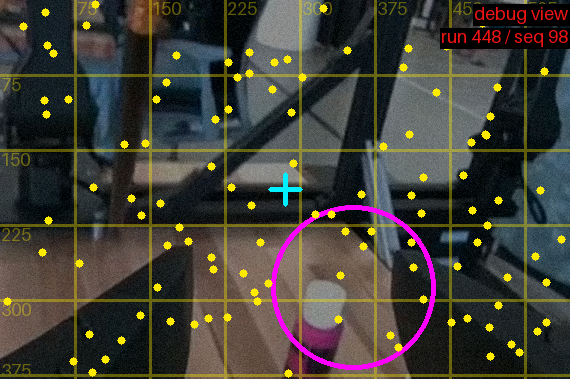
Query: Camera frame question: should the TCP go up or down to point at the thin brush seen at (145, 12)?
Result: Up
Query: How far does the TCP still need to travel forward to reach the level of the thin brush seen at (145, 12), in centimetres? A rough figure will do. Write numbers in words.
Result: Three centimetres
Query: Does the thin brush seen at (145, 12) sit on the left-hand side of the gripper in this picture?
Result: Yes
